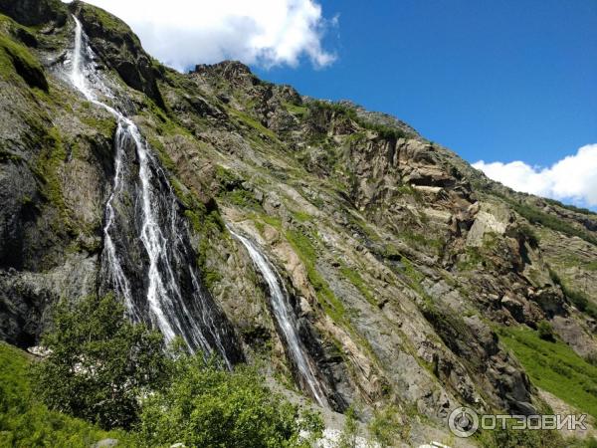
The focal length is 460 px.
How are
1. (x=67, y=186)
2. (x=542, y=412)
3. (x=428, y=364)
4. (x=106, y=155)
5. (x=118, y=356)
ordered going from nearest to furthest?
(x=118, y=356), (x=67, y=186), (x=106, y=155), (x=428, y=364), (x=542, y=412)

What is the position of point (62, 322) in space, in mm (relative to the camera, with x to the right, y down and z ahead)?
(-10084, 4182, 19625)

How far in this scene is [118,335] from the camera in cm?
2031

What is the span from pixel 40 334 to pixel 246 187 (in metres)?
50.3

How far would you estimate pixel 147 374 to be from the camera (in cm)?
2045

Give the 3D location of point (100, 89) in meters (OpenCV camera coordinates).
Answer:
(-28.08, -19.17, 65.38)

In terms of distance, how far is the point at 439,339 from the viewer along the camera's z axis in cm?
6188

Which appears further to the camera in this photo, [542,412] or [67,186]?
[542,412]

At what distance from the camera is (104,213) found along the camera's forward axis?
35.5 metres

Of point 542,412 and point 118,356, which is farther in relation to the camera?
point 542,412

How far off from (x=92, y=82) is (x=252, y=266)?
3886 cm

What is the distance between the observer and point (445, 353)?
59.5m

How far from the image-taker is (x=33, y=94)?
41.8m

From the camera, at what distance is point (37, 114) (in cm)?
3809

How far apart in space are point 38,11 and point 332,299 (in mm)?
63613

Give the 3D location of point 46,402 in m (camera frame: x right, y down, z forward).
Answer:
(-9.74, 6.89, 17.75)

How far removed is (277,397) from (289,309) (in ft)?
94.4

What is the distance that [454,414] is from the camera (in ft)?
160

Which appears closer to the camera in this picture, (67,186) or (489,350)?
(67,186)

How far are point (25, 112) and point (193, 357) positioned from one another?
1095 inches

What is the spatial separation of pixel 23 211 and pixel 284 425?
22062 mm

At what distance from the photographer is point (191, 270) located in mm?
40594

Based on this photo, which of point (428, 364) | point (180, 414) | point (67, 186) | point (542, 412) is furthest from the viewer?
point (542, 412)
